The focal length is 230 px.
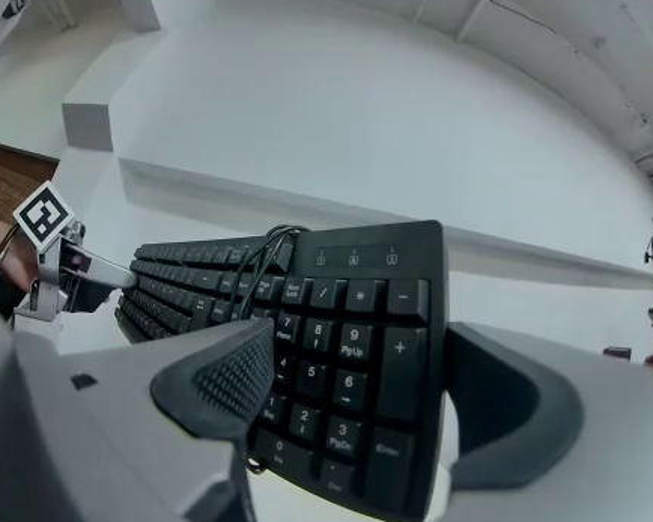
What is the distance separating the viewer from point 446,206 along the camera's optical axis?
80.9 centimetres

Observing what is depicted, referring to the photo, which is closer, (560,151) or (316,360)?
(316,360)

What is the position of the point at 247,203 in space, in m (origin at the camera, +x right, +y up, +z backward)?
(-0.341, 0.234, -0.930)

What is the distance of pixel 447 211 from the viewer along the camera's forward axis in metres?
0.81

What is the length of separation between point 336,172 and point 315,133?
7.81 inches

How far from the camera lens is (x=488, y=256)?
961mm

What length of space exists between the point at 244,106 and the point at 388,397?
3.536 feet

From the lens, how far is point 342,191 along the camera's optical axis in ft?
2.58

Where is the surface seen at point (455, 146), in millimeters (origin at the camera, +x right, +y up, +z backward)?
(594, 513, -854)

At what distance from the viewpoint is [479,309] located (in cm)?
92.7

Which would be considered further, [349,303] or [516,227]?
[516,227]

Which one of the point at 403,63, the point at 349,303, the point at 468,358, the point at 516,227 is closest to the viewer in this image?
the point at 468,358

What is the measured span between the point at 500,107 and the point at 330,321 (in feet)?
5.28

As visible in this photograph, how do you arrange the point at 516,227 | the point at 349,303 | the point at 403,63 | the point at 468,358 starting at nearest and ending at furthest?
the point at 468,358, the point at 349,303, the point at 516,227, the point at 403,63

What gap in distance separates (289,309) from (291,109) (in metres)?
0.97

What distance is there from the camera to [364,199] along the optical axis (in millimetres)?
789

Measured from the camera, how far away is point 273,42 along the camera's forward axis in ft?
2.86

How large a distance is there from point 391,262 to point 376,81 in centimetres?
118.0

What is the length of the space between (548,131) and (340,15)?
164.1cm

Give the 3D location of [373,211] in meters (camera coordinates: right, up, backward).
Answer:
(0.172, 0.179, -0.799)

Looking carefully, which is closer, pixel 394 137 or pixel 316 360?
pixel 316 360

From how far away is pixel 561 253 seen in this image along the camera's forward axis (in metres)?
0.84

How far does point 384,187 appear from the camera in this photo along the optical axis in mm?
800
